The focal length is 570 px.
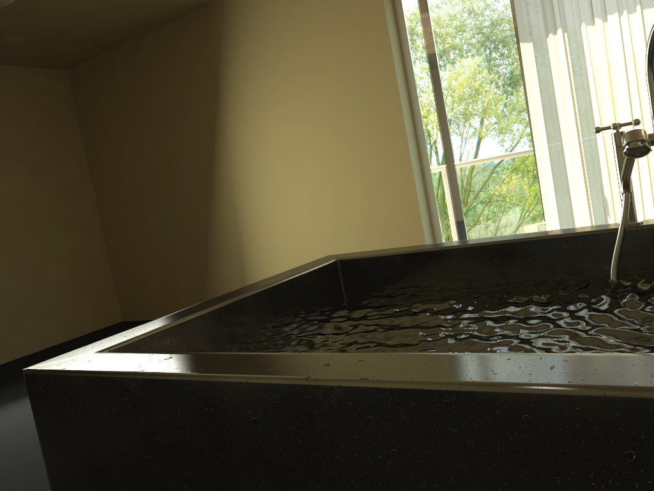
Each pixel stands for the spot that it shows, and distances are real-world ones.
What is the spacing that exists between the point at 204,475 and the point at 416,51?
3682 millimetres

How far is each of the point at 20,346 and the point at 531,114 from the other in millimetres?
4676

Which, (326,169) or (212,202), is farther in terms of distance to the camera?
(212,202)

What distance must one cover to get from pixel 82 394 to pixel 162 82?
4.62 m

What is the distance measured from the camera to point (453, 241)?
1.66 meters

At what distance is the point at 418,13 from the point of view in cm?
395

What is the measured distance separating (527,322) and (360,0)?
339cm

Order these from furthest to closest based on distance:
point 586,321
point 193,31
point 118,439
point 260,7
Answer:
point 193,31
point 260,7
point 586,321
point 118,439

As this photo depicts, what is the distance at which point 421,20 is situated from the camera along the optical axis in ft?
13.0

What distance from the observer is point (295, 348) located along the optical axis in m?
1.27

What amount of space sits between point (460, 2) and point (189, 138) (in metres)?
2.57

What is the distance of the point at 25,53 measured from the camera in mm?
5064

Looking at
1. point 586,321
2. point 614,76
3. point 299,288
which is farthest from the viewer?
point 614,76

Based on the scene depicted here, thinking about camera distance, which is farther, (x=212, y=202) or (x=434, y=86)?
(x=212, y=202)

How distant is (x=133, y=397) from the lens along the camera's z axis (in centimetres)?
88

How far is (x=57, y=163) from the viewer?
18.4 feet

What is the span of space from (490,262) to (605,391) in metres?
1.05

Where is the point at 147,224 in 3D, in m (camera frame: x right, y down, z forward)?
(-1.76, -0.13, 5.55)

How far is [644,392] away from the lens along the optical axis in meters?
0.49

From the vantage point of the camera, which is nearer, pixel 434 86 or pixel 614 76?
pixel 614 76

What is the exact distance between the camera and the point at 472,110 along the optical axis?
3.87m

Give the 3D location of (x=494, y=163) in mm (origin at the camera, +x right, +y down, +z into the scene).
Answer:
(1136, -500, 3852)

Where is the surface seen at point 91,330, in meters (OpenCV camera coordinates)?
(-2.37, 0.94, 5.71)
